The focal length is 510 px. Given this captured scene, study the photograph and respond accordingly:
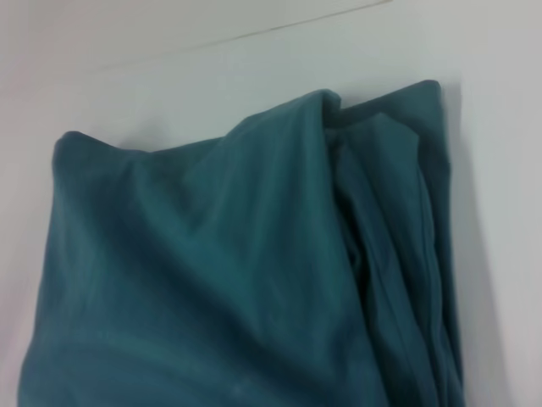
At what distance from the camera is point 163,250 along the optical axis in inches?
11.19

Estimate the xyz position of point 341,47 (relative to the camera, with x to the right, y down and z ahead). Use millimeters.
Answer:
(42, -102, 333)

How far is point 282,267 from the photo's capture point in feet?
0.809

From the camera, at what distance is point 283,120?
281 millimetres

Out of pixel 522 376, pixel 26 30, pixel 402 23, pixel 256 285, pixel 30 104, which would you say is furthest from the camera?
pixel 26 30

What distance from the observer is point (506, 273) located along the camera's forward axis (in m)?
0.232

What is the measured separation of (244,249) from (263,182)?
37 mm

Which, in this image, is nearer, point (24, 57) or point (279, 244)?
point (279, 244)

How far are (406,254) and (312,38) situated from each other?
174mm

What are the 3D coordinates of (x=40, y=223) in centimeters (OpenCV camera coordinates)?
(-19.1, 1.4, 41.9)

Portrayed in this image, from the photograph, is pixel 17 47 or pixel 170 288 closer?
pixel 170 288

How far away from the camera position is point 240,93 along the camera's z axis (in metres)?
0.363

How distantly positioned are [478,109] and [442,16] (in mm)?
70

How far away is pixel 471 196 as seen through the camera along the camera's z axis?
25.4cm

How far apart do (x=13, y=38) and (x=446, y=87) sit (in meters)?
0.498

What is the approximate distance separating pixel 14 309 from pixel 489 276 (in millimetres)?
337

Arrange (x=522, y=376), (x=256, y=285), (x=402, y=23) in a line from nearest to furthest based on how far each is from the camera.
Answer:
(x=522, y=376) → (x=256, y=285) → (x=402, y=23)

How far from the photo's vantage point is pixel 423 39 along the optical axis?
30.4 cm

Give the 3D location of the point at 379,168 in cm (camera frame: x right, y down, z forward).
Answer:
(5.3, -1.9, 26.4)

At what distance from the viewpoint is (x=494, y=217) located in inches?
9.63

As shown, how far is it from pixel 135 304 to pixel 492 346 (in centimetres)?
17.4

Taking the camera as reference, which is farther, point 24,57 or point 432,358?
point 24,57

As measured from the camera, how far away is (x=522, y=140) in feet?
0.827
